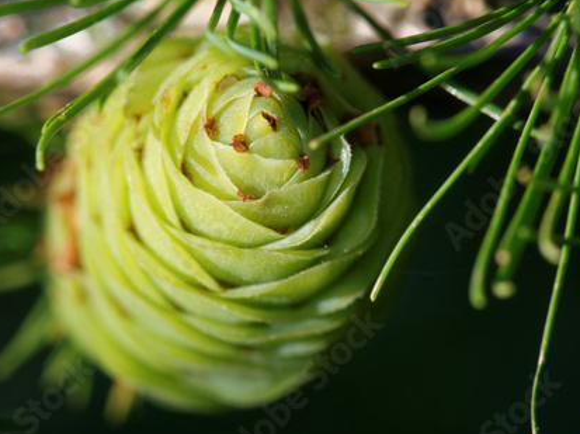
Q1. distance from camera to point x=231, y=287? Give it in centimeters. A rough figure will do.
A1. 7 centimeters

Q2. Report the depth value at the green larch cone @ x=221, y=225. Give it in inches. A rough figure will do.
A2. 3 inches

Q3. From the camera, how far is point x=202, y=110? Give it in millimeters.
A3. 66 millimeters

